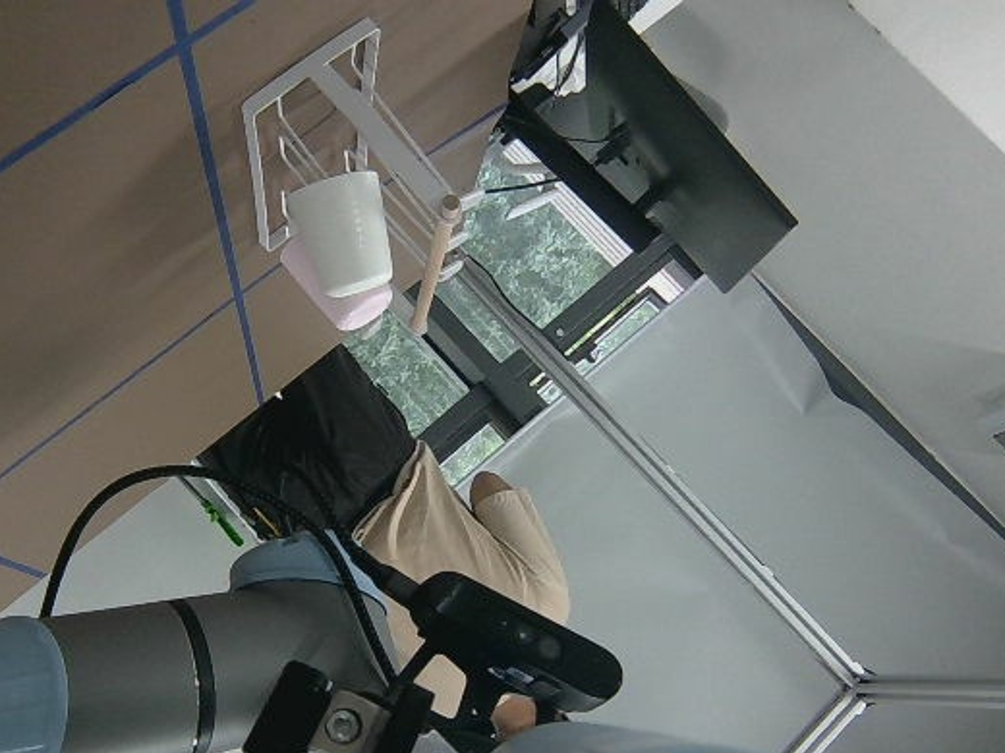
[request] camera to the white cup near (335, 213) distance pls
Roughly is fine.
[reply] around 27 inches
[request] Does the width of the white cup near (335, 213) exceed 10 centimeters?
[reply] no
